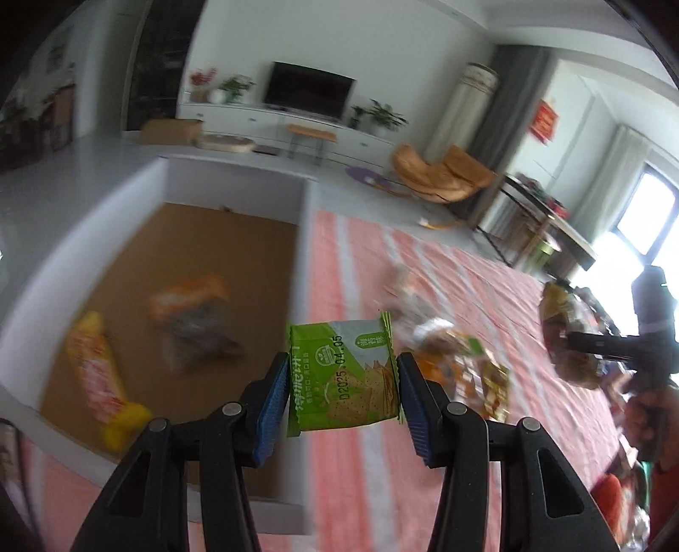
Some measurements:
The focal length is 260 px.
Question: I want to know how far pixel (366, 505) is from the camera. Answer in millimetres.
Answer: 195 mm

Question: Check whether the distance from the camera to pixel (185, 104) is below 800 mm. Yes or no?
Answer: No

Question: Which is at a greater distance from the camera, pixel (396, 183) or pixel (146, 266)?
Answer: Pixel (396, 183)

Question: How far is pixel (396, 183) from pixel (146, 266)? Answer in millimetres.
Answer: 2463 mm

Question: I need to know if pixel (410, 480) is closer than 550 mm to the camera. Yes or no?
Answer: Yes

